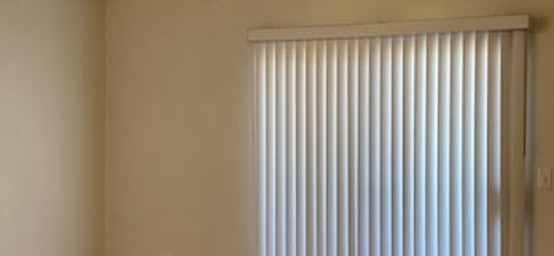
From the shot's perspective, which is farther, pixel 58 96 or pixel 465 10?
pixel 58 96

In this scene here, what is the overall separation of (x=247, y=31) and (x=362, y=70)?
2.96 feet

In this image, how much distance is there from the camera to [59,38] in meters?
5.25

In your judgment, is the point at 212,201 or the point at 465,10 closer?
the point at 465,10

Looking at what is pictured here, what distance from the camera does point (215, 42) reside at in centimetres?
520

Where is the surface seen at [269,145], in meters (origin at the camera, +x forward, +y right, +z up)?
(4.94, -0.04, -0.12)

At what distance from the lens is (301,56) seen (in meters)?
4.79

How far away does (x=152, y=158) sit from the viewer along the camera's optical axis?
5486 millimetres

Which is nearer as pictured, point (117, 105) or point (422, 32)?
point (422, 32)

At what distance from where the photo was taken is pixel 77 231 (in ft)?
17.8

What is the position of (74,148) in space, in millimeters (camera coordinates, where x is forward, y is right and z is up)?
(5393, -1438, -148)

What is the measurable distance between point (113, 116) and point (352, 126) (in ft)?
6.47

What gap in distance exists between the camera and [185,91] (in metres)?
5.34

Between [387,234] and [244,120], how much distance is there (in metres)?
1.29

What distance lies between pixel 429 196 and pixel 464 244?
35 centimetres

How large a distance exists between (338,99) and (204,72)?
109 cm

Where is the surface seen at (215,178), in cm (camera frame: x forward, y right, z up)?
(522, -43, -36)

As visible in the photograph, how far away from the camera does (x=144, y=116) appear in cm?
551

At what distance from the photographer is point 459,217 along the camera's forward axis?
4.31 meters

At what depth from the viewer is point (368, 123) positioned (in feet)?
15.0

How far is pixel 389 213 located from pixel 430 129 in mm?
591
